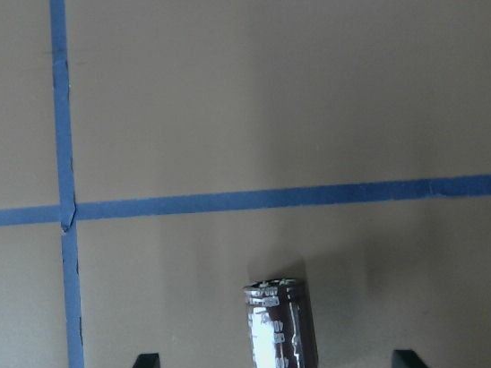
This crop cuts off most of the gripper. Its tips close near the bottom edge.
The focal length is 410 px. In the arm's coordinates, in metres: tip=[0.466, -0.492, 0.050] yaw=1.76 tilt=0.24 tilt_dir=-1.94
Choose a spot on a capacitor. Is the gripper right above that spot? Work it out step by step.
Capacitor: pixel (280, 324)
Spot straight below the gripper: (279, 347)
Error right in the picture ~ 0.001 m
Error up in the picture ~ 0.010 m
Picture right, in the arm's axes = (cos(yaw), sin(yaw)) = (cos(1.76), sin(1.76)) = (-0.188, 0.982)
Picture up, in the arm's axes = (-sin(yaw), cos(yaw)) = (-0.982, -0.188)
Move = error right * picture right + error up * picture up = 0.001 * (-0.188, 0.982) + 0.010 * (-0.982, -0.188) = (-0.010, -0.001) m
Target = tip + move = (0.466, -0.492) + (-0.010, -0.001) = (0.456, -0.493) m
Length of the move = sqrt((-0.010)**2 + (-0.001)**2) = 0.010 m
Lined up (within 0.02 m)? 0.010 < 0.02, so yes
